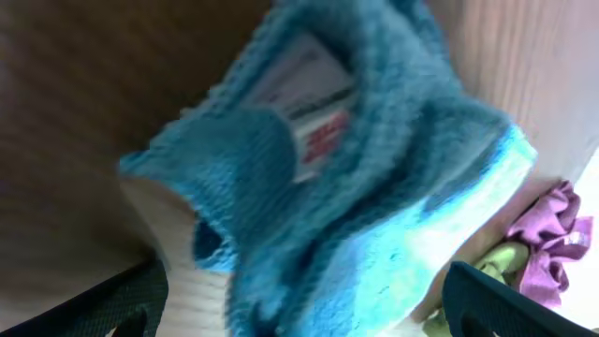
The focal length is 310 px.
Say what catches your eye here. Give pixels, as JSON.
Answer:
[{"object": "white label", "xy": [314, 103]}]

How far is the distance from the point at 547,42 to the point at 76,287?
0.26 meters

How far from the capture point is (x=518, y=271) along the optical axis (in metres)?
0.48

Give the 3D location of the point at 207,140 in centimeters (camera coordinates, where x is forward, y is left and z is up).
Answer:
(6.9, 2.1, 0.6)

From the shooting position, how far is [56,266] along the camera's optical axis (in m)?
0.08

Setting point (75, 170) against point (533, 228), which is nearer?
point (75, 170)

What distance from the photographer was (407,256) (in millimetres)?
122

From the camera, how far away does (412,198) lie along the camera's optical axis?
0.224ft

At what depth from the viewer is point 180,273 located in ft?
0.35

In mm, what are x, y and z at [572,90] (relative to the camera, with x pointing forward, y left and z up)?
(266, -239, 70)

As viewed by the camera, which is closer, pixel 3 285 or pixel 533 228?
pixel 3 285

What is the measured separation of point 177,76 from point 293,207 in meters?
0.04

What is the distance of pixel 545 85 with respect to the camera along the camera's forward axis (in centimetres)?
21.9

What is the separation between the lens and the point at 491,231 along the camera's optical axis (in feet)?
1.39

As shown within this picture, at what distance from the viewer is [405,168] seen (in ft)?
0.22

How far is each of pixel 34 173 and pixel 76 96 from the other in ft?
0.06

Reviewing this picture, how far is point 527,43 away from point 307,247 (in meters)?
0.18

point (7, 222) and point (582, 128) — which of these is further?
point (582, 128)
